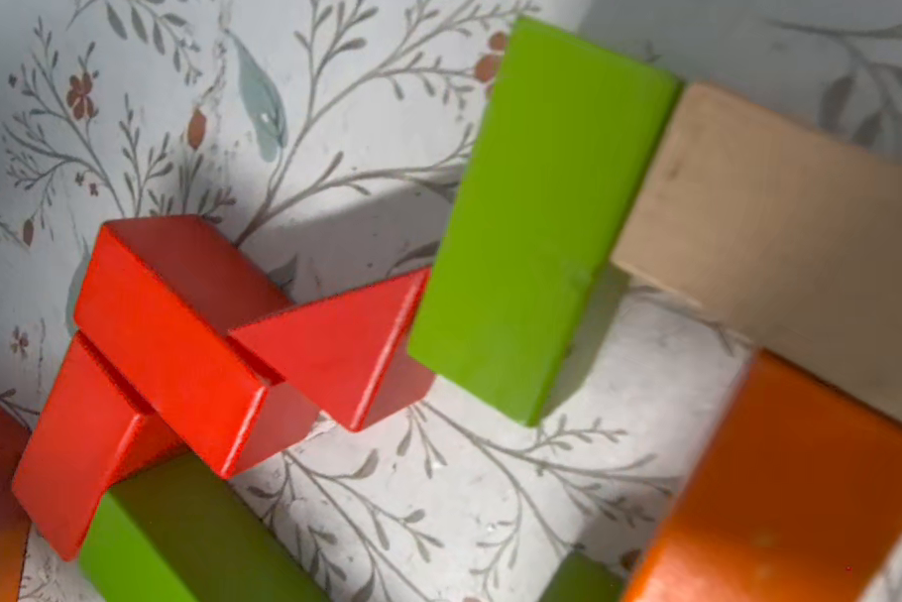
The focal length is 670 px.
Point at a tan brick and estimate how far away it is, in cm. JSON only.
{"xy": [862, 268], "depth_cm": 9.3}
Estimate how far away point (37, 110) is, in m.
0.208
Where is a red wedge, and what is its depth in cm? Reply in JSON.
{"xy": [347, 349], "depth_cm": 13.5}
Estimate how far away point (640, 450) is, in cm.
14.1
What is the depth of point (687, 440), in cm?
13.7
